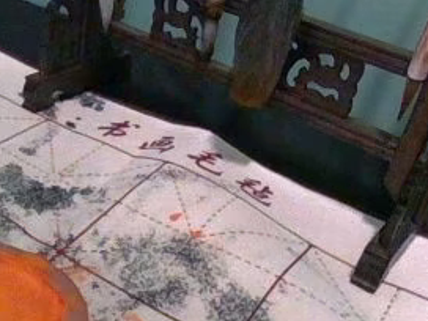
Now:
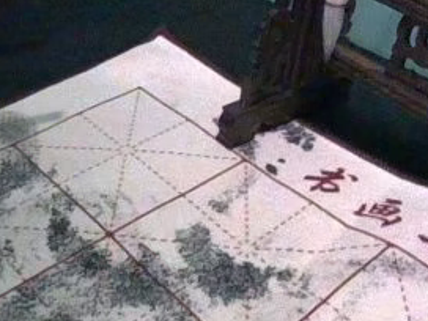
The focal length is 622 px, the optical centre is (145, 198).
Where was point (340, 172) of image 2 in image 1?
[126, 123]
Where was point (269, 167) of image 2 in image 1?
[69, 123]
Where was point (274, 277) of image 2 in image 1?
[78, 193]
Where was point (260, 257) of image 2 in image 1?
[65, 181]
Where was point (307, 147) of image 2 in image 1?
[99, 108]
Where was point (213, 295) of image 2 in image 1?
[27, 208]
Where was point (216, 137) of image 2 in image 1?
[22, 105]
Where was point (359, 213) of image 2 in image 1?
[142, 147]
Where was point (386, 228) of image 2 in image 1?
[163, 153]
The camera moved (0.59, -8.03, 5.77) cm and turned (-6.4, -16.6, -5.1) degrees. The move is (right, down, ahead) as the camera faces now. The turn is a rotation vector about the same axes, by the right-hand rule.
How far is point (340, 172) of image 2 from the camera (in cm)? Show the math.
In image 1: (126, 123)
Lens distortion: small
With the camera's turn undone = (126, 123) rotated by (6.4, 16.6, 5.1) degrees = (322, 54)
Disparity in y = 54 - 172 = -118 px
Pixels from centre = 54 - 198 = -144 px
Depth = (focal length * move down - pixels from centre * move ahead) / disparity = (622 * (-8.03) - (-144) * 5.77) / (-118) = (-4994.66 - (-830.88)) / (-118) = -4163.78 / (-118) = 35.3 cm
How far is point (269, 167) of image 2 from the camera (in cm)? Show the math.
In image 1: (69, 123)
Lens distortion: small
With the camera's turn undone = (69, 123) rotated by (6.4, 16.6, 5.1) degrees = (261, 51)
Disparity in y = 51 - 167 = -116 px
Pixels from centre = 51 - 198 = -147 px
Depth = (focal length * move down - pixels from centre * move ahead) / disparity = (622 * (-8.03) - (-147) * 5.77) / (-116) = (-4994.66 - (-848.19)) / (-116) = -4146.47 / (-116) = 35.7 cm
